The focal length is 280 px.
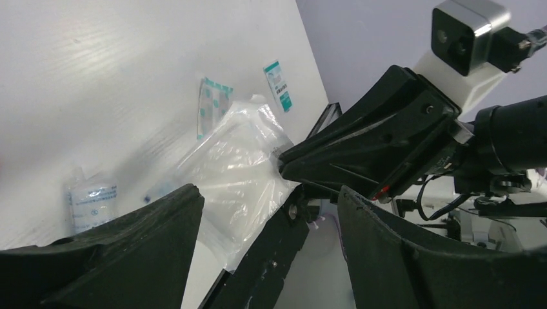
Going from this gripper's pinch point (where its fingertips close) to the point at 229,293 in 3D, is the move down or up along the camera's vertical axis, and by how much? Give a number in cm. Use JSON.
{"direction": "down", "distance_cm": 18.0}

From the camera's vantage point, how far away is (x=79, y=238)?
0.078m

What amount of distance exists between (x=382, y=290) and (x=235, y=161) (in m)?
0.139

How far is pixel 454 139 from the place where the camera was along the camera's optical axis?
0.199 m

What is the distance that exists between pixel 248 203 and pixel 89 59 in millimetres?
214

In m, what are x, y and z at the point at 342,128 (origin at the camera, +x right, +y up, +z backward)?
(0.051, 0.023, -0.217)

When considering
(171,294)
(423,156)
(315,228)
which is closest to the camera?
(171,294)

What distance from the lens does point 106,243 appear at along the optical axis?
71mm

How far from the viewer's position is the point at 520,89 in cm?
58.7

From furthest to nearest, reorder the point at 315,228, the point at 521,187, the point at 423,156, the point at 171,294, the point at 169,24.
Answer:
the point at 315,228 > the point at 169,24 > the point at 521,187 > the point at 423,156 > the point at 171,294

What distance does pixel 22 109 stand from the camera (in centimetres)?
22.3

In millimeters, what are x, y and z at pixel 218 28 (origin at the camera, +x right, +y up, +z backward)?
(-88, 195, -419)

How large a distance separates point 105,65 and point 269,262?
1.241ft

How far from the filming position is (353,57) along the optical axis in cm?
69.3

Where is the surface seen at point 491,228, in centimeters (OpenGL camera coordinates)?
(60.7, -20.0, -78.2)

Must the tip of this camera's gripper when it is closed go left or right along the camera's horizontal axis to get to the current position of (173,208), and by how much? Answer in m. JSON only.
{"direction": "left", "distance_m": 0.036}

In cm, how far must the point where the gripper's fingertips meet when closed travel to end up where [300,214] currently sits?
43.9

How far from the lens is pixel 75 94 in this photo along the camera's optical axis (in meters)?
0.255

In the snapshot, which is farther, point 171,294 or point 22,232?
point 22,232

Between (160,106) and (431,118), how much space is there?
0.282 meters

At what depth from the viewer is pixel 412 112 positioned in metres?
0.198

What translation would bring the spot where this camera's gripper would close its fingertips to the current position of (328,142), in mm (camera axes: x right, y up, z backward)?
(44, 28, -69)

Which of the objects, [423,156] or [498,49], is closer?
[498,49]

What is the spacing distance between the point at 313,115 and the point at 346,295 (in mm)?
507

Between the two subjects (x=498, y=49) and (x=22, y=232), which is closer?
(x=498, y=49)

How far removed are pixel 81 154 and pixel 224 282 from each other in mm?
254

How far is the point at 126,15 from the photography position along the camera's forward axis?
29.9 cm
